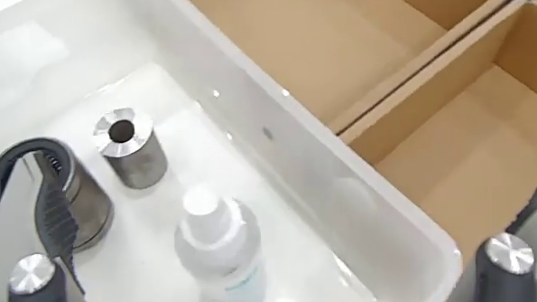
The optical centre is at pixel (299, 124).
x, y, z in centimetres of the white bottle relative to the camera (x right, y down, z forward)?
(-2.9, 4.5, 18.0)
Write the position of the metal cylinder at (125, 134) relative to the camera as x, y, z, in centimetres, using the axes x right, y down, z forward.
(-10.8, 0.6, 28.9)
